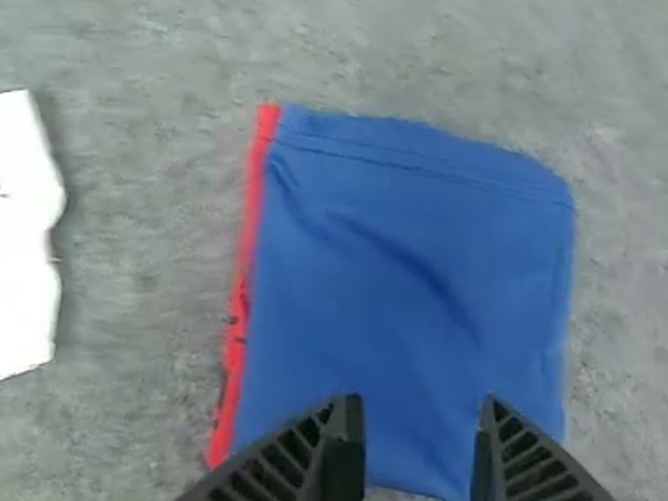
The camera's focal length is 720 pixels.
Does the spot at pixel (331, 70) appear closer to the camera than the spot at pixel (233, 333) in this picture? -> No.
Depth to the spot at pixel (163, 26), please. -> That's 38.7 centimeters.
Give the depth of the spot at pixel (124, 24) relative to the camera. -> It's about 38.3 centimeters away.
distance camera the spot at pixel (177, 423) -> Its depth is about 32.3 centimeters.
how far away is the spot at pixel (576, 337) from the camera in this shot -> I'd say 37.0 centimeters.
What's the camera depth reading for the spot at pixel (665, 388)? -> Depth: 36.9 centimeters.
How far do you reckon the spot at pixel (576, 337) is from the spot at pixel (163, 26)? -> Straight line: 26.8 centimeters.
